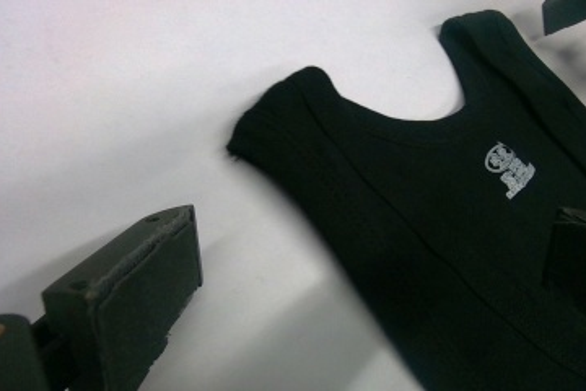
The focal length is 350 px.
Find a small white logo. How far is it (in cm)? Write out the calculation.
Location: (508, 168)
Opposite edges: (489, 150), (525, 186)
Apparent span = sqrt((525 - 489)**2 + (186 - 150)**2) = 51 px
Actual span ~ 2.4 cm
Depth = focal length * actual span / apparent span = 350 * 2.4 / 51 = 16.5 cm
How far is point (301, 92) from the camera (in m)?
0.15
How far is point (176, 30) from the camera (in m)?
0.14
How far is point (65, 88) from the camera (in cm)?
11.5
